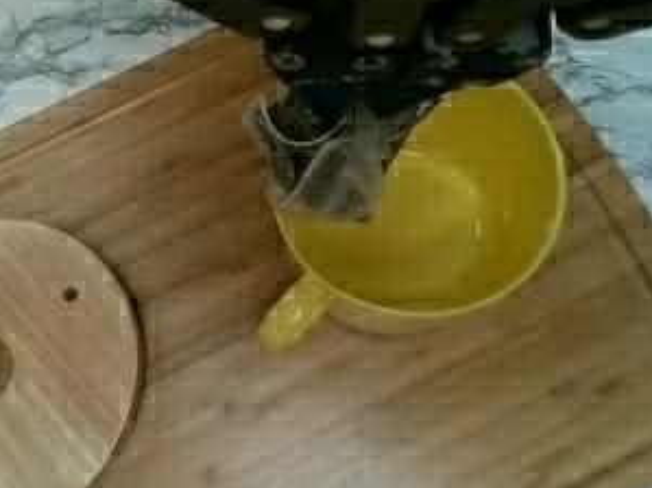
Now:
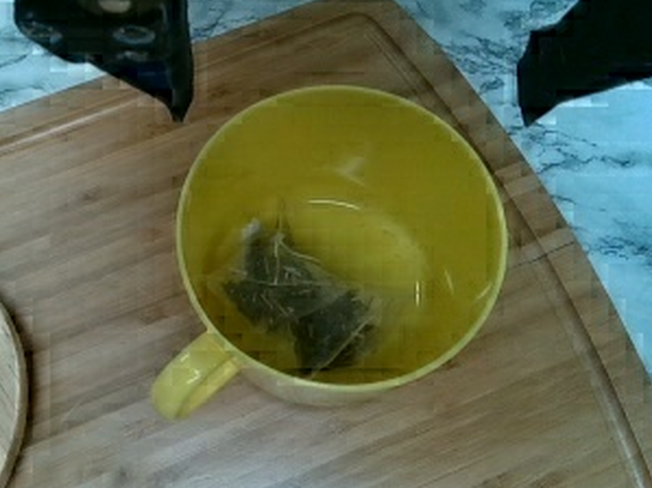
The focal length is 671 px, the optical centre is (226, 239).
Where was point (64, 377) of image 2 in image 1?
[166, 327]
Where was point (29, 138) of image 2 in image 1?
[107, 115]
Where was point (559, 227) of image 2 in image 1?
[601, 156]
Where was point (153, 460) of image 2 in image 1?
[254, 392]
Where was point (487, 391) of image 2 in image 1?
[547, 310]
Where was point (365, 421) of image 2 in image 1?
[438, 345]
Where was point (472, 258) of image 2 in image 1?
[532, 193]
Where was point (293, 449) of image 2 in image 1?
[376, 374]
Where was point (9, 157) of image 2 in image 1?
[92, 135]
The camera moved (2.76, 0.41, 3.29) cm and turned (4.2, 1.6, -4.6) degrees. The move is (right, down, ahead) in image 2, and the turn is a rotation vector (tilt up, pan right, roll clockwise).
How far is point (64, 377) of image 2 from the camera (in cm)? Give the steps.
In image 1: (166, 327)
Lens distortion: small
With the camera's turn undone = (166, 327) rotated by (-4.2, -1.6, 4.6) degrees = (137, 372)
Shift in x = 137 - 64 = 73 px
Pixels from centre = 137 - 226 = -89 px
Depth = (focal length * move right - pixels from centre * move ahead) / shift = (671 * 2.76 - (-89) * 3.29) / 73 = (1851.96 - (-292.81)) / 73 = 2144.77 / 73 = 29.4 cm
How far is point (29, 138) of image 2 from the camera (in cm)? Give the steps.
In image 1: (107, 115)
Lens distortion: small
With the camera's turn undone = (107, 115) rotated by (-4.2, -1.6, 4.6) degrees = (97, 155)
Shift in x = 97 - 29 = 68 px
Pixels from centre = 97 - 226 = -129 px
Depth = (focal length * move right - pixels from centre * move ahead) / shift = (671 * 2.76 - (-129) * 3.29) / 68 = (1851.96 - (-424.41)) / 68 = 2276.37 / 68 = 33.5 cm
